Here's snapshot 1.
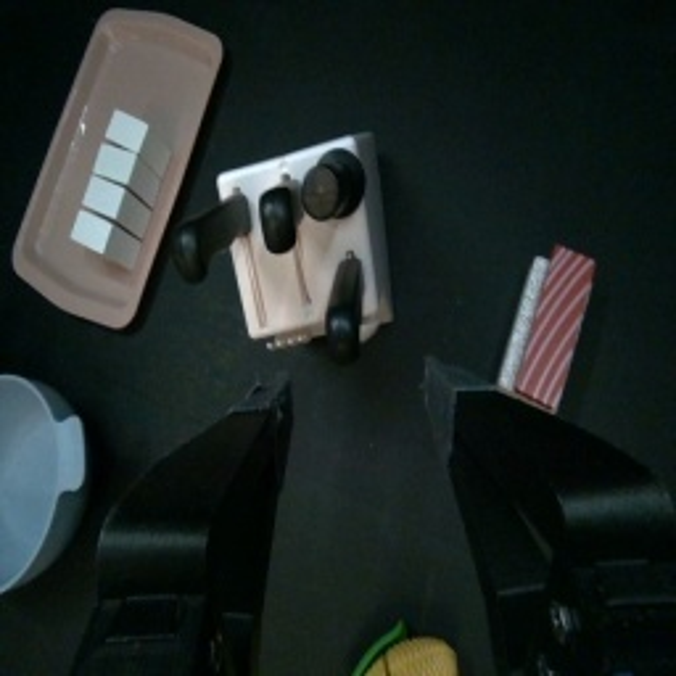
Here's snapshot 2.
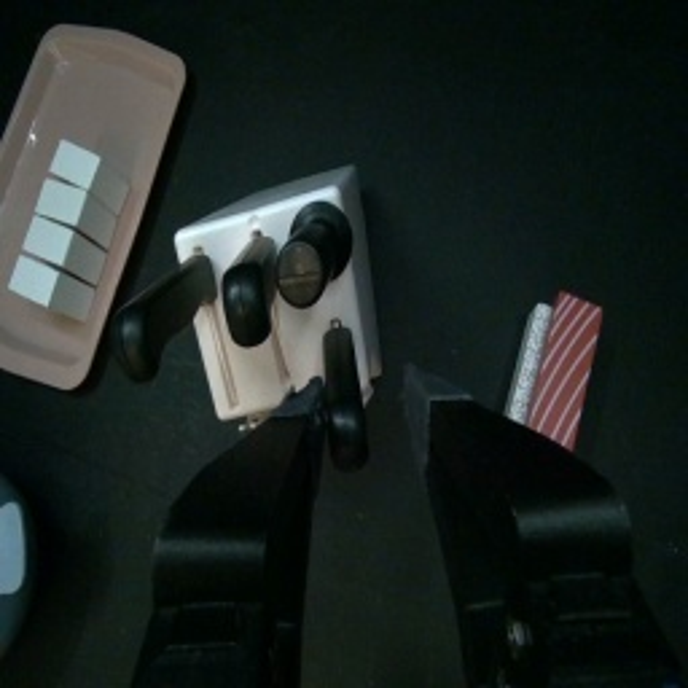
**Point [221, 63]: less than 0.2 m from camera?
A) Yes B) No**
B

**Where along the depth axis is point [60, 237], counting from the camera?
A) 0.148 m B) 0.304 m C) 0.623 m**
B

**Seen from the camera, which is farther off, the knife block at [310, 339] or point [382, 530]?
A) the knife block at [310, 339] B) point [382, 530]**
B

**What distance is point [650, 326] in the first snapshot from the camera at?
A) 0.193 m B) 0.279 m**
B

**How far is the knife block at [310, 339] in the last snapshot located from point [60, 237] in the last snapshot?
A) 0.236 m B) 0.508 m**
A

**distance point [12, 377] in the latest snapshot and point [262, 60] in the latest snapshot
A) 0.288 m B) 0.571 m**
A

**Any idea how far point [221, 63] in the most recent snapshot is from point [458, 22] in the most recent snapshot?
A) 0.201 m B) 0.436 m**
A

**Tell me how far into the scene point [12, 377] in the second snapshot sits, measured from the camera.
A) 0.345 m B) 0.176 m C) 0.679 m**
A

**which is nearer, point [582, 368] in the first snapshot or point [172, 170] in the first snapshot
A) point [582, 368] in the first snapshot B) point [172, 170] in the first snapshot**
A

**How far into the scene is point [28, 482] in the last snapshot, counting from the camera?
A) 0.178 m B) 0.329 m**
B

